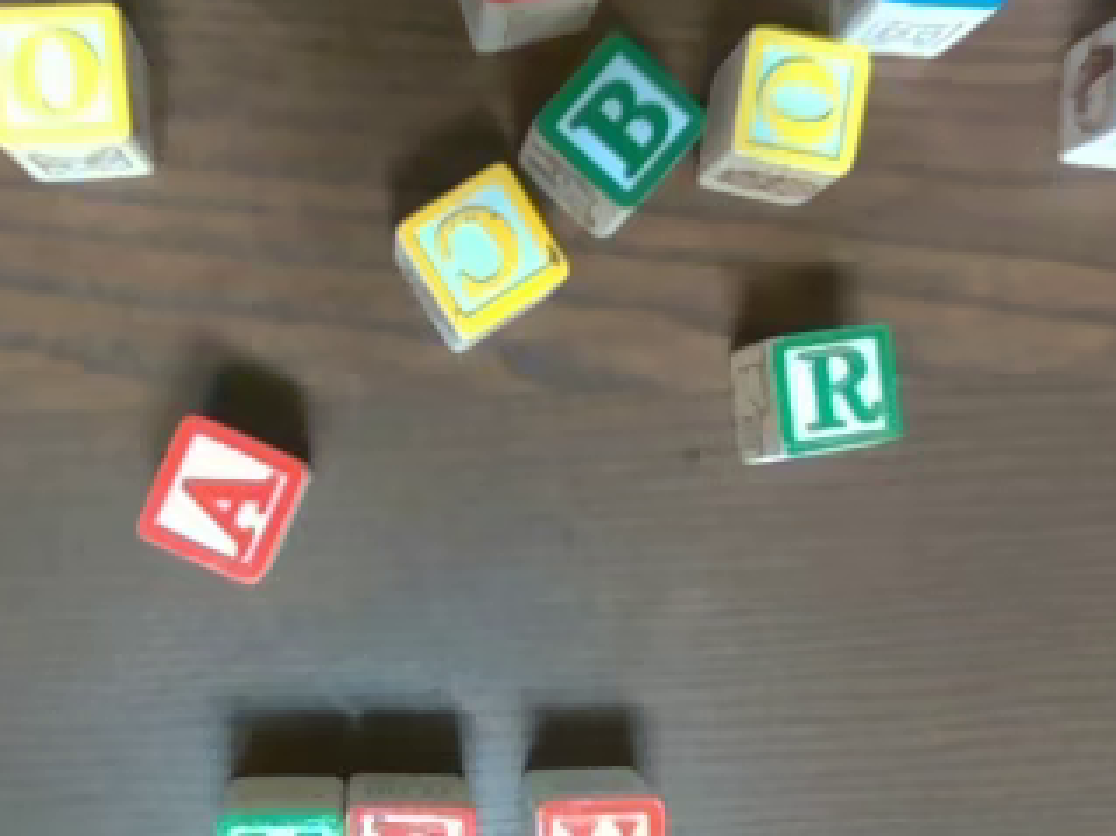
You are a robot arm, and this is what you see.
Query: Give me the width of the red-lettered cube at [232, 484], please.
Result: approximately 3.0 centimeters
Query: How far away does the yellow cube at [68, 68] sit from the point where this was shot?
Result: approximately 24.4 centimeters
